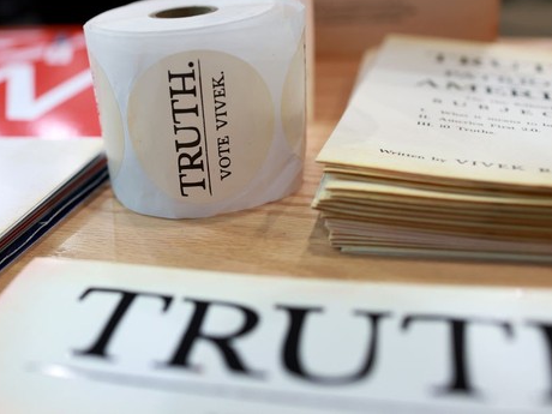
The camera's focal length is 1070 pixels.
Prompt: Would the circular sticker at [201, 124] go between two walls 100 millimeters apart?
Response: yes

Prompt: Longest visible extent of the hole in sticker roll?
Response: 24 millimeters

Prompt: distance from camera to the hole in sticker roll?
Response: 395 millimeters

